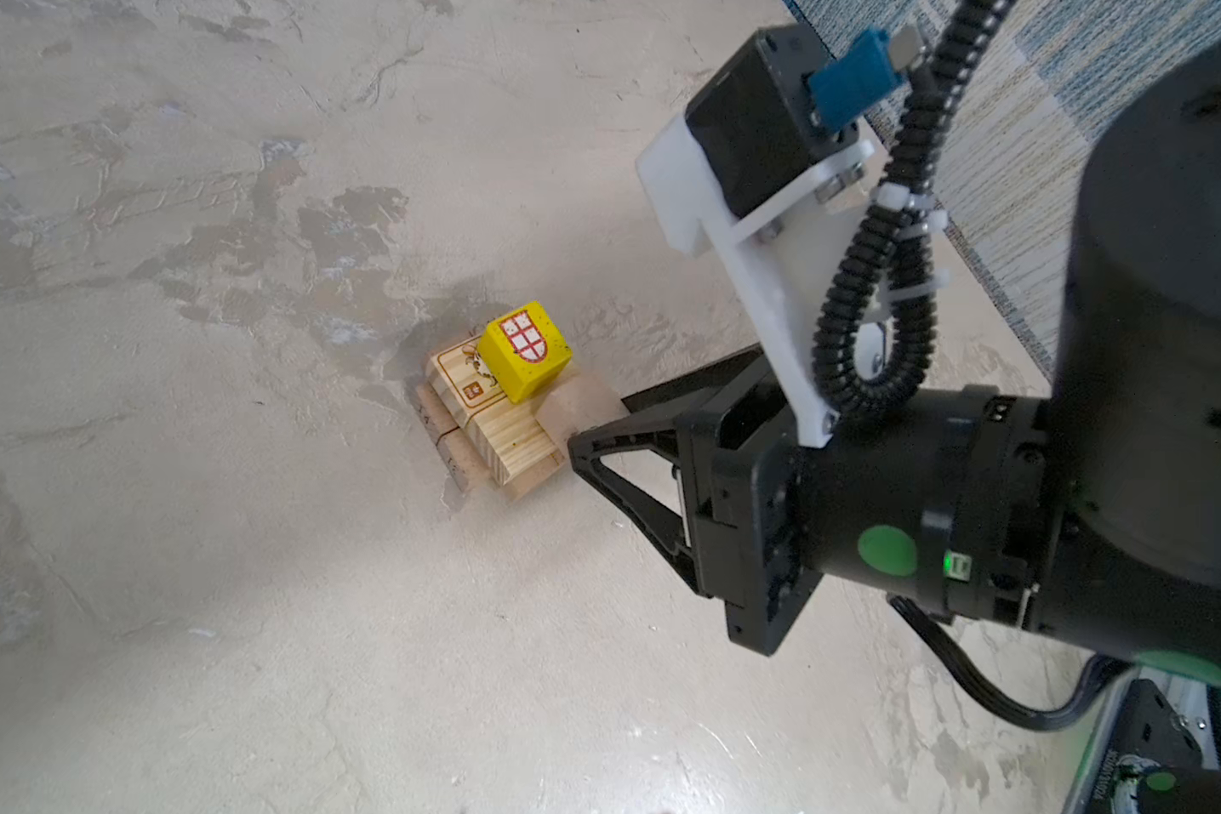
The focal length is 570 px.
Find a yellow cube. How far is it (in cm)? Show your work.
Location: (522, 342)
Opposite edges: (502, 317), (546, 385)
Size in pixels = √((546 - 502)² + (385 - 317)²) = 81 px
True size ≈ 3.2 cm
Depth = focal length · true size / size in pixels = 570 · 3.2 / 81 = 22.5 cm
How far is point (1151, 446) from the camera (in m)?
0.087
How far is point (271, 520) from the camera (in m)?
0.242
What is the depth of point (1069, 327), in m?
0.092
